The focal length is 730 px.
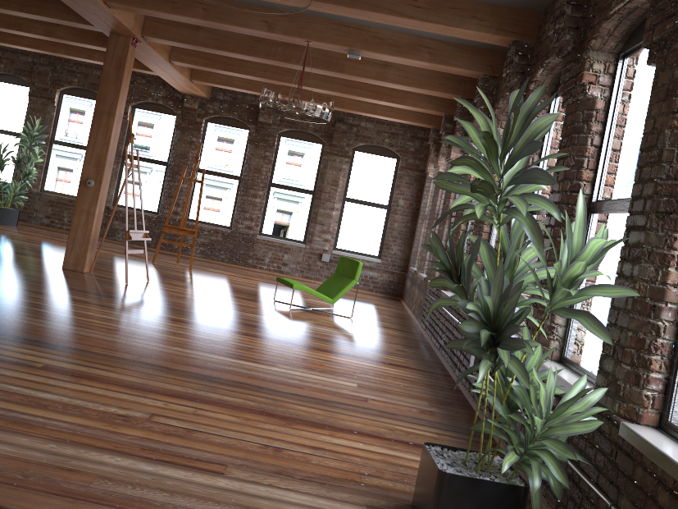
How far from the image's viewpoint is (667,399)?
10.5 feet

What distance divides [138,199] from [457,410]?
9.90 m

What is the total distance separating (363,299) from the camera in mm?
12891

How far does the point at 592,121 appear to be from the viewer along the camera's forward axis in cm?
464

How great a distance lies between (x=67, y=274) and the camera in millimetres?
8850

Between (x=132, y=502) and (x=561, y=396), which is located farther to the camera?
(x=561, y=396)

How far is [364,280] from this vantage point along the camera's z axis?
46.2 feet

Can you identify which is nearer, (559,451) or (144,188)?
(559,451)

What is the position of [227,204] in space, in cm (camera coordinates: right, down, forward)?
(-219, -99, 1419)

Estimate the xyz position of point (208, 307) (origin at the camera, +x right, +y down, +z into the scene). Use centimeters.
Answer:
(-152, 61, 852)

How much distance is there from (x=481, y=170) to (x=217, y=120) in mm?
11503

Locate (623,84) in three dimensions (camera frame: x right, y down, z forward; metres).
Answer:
(1.79, -1.07, 4.54)

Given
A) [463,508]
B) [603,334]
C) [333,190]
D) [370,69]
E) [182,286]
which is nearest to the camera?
[603,334]

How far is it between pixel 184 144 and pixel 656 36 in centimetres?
1147

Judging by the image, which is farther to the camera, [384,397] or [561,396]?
[384,397]

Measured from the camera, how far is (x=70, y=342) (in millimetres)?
5521

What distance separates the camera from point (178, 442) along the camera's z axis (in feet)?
12.7

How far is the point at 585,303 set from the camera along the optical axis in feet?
14.7

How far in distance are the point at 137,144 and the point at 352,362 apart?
8874 millimetres

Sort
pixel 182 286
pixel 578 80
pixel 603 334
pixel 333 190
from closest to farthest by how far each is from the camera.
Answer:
pixel 603 334 < pixel 578 80 < pixel 182 286 < pixel 333 190

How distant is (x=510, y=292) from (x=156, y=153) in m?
12.0

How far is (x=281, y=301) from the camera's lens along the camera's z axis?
1021 centimetres

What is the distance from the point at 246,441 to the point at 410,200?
1027cm
